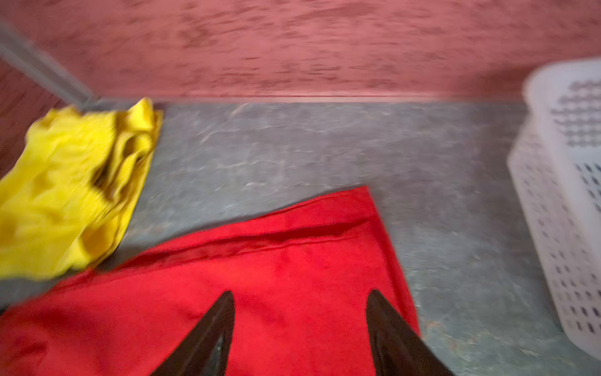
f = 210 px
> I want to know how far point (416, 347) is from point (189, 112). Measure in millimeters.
493 mm
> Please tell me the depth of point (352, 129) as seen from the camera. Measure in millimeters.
About 346 mm from the camera.
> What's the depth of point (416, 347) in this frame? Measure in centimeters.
Roughly 6.2 cm from the viewpoint.
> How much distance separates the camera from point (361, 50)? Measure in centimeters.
The depth is 31.8 cm.
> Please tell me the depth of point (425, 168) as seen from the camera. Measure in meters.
Approximately 0.296 m.
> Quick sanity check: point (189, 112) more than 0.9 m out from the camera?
no
